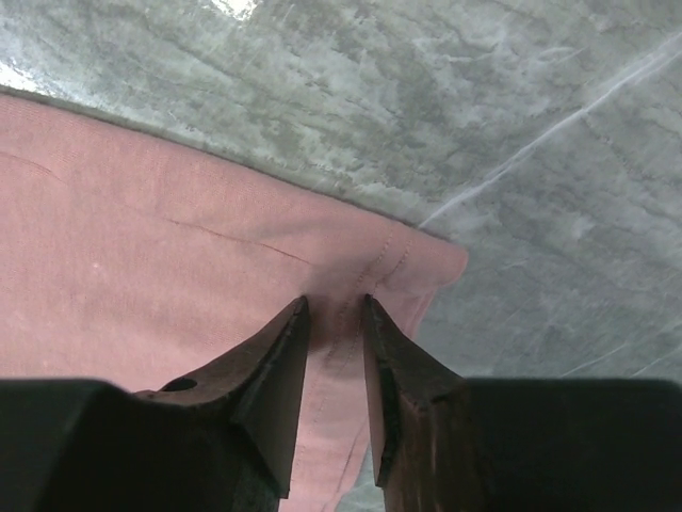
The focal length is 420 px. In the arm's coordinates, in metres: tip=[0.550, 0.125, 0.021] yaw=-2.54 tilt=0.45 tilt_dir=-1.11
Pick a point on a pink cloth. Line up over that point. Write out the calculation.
Pink cloth: at (152, 251)
Where the gripper would land: (334, 305)
Gap right in the picture: about -0.060 m
Gap up in the picture: about 0.023 m
Picture right, in the arm's axes = (cos(yaw), sin(yaw)) = (cos(-2.54), sin(-2.54)) = (-0.824, -0.566)
Picture up, in the arm's axes = (-sin(yaw), cos(yaw)) = (0.566, -0.824)
Move = gap right * picture right + gap up * picture up = -0.060 * (-0.824, -0.566) + 0.023 * (0.566, -0.824) = (0.062, 0.015) m
New position = tip + move = (0.550, 0.125) + (0.062, 0.015) = (0.612, 0.140) m
Length of the move = sqrt(0.062^2 + 0.015^2) = 0.064 m
Lined up before the move (within 0.02 m)? 0.064 >= 0.02, so no
